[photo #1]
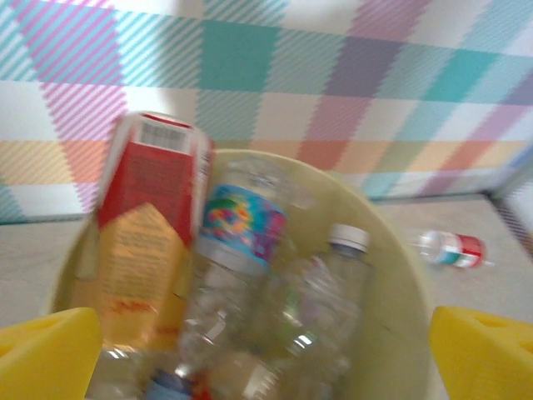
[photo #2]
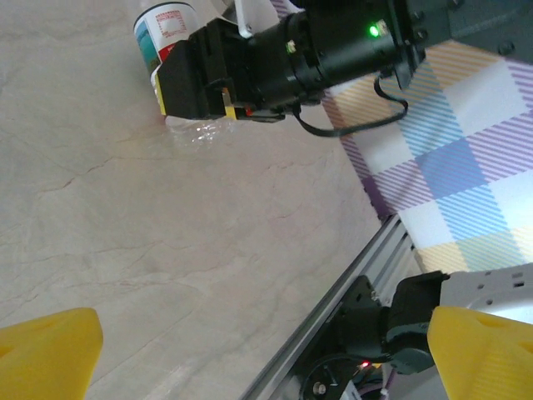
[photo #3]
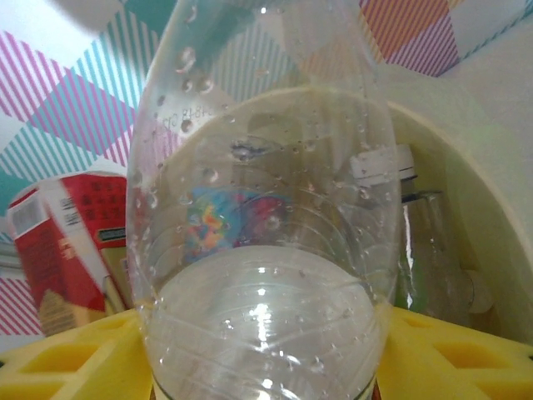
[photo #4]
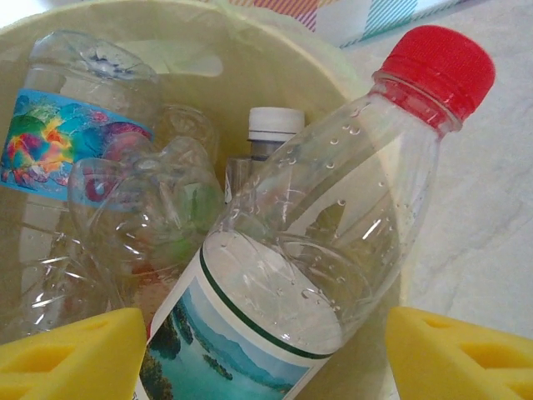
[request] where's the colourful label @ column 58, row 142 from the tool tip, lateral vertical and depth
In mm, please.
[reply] Left by 95 millimetres, up by 31 millimetres, forward by 80 millimetres.
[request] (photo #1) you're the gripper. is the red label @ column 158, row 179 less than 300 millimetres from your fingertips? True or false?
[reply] True.
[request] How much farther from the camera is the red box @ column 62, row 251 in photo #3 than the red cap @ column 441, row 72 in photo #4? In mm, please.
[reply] 81 millimetres.
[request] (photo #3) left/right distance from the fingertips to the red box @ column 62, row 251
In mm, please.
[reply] Left by 108 millimetres.
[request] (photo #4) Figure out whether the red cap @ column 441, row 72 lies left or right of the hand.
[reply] Right.
